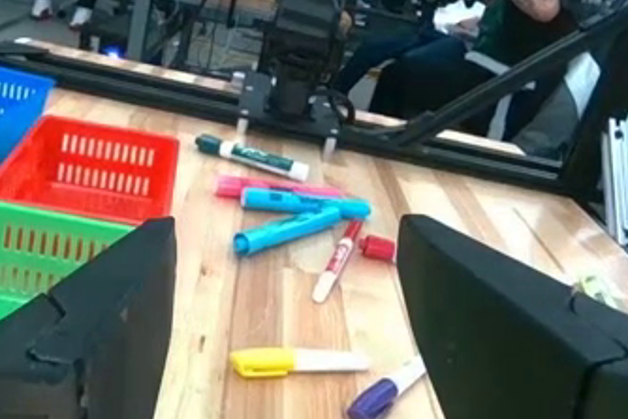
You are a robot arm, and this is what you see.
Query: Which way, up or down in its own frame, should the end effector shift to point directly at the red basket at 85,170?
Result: down
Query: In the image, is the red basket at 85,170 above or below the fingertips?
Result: above
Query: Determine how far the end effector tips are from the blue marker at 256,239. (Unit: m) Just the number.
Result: 0.362
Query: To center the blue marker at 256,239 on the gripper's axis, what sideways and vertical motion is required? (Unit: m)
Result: right by 0.004; down by 0.175
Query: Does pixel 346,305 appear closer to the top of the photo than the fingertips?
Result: no
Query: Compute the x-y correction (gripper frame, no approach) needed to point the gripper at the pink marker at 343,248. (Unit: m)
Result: right by 0.074; down by 0.194
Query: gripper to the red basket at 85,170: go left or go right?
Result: left
